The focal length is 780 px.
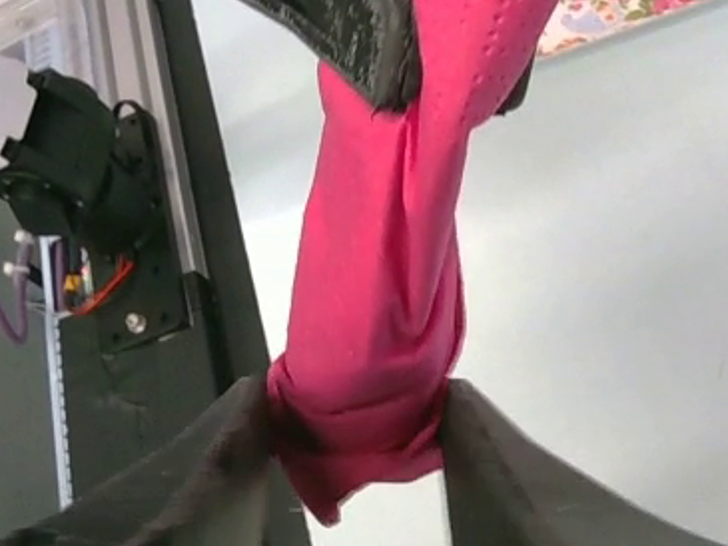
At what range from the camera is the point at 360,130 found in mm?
97

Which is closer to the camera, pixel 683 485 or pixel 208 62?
pixel 683 485

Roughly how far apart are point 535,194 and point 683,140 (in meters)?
0.094

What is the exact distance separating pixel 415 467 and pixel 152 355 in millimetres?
431

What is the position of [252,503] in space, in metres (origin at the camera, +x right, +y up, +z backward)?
(-0.017, -0.035, -0.119)

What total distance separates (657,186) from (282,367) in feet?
1.296

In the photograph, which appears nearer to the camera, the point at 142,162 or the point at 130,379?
the point at 130,379

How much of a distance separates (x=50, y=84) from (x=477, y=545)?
45.2 centimetres

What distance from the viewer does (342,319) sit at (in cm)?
11.3

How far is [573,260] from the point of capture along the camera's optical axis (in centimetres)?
47.1

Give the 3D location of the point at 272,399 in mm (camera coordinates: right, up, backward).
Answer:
(-16, -22, -138)

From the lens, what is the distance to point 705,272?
0.443 m

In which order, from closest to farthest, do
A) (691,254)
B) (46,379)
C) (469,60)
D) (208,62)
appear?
(469,60)
(691,254)
(46,379)
(208,62)

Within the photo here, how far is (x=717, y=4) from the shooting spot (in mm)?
506

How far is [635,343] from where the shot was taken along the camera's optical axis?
44.0cm

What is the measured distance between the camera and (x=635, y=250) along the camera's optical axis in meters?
0.461

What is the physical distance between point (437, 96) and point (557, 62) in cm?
47.4

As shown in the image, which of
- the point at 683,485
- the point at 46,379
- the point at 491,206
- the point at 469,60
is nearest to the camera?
the point at 469,60

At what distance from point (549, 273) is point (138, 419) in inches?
11.33

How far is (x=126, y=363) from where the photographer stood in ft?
1.784

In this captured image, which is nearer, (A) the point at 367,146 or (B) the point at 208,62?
(A) the point at 367,146

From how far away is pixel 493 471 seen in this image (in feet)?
0.317

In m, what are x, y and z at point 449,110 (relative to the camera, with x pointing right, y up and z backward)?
(0.010, 0.018, -0.088)
